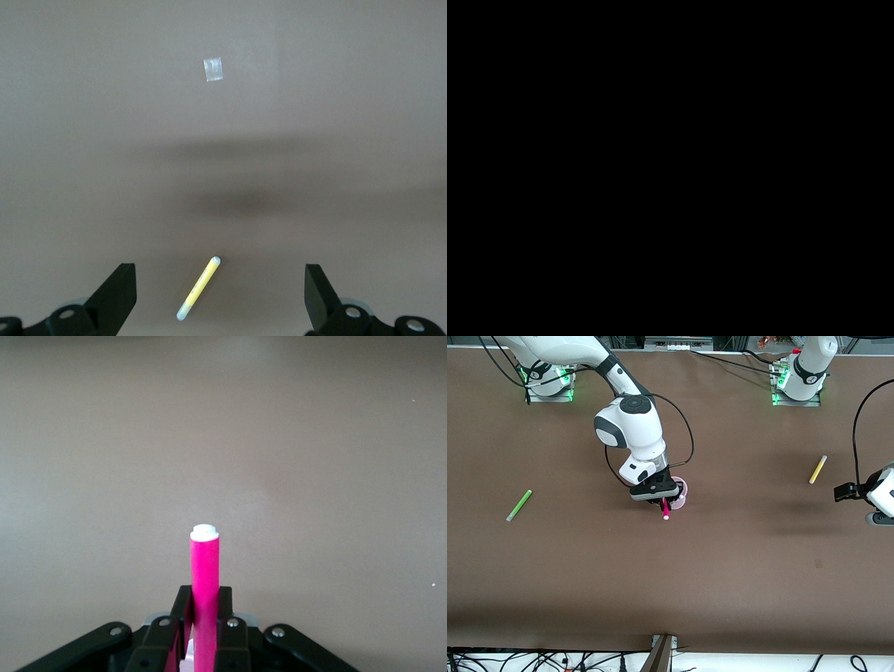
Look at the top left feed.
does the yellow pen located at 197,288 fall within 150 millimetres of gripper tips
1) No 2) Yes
1
